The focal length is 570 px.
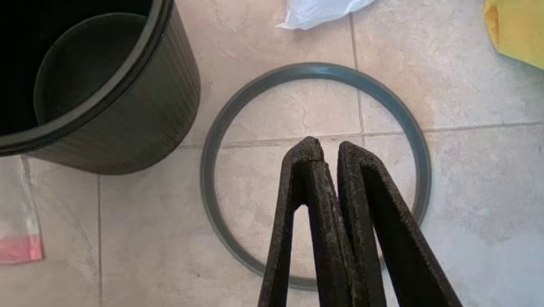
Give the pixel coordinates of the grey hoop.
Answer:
[225, 229]

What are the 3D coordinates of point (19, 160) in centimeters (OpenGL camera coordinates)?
(-28.5, -0.8, -64.2)

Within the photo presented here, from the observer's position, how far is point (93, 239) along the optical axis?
63.7cm

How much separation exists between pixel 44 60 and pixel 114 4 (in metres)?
0.105

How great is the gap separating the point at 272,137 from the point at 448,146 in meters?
0.201

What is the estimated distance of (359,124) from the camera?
0.641 meters

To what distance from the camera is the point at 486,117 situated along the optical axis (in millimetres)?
632

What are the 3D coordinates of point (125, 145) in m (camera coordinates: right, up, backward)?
(-0.132, 0.007, -0.512)

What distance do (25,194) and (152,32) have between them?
34.0cm

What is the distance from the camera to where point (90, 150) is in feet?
1.525

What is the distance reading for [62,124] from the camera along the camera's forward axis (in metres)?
0.383

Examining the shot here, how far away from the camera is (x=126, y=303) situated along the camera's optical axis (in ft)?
2.039

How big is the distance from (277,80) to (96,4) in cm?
22.4

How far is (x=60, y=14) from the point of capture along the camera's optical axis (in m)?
0.646

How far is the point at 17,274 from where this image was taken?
632 millimetres
